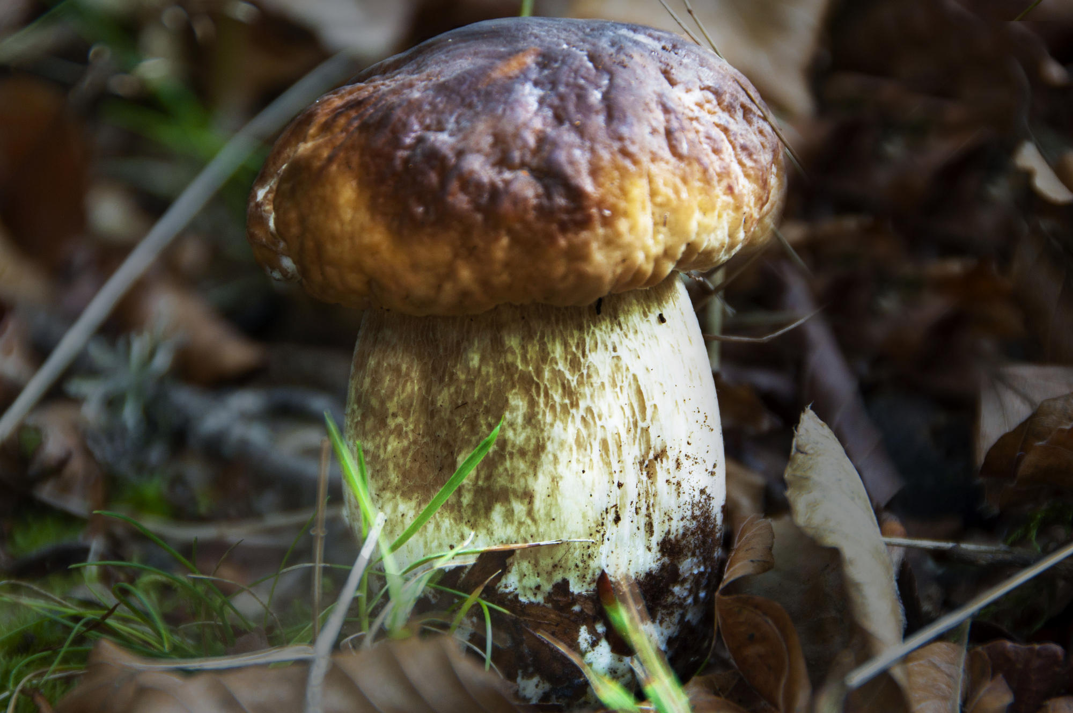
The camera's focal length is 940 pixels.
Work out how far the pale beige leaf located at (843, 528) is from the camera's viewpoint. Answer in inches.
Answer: 6.4
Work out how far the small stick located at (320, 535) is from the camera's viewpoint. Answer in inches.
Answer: 6.4
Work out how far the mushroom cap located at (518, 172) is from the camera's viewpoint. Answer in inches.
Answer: 6.5
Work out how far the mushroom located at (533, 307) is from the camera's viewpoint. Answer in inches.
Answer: 7.4
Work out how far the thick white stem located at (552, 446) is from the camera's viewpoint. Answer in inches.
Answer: 7.3
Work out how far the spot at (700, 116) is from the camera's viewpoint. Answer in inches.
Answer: 6.9
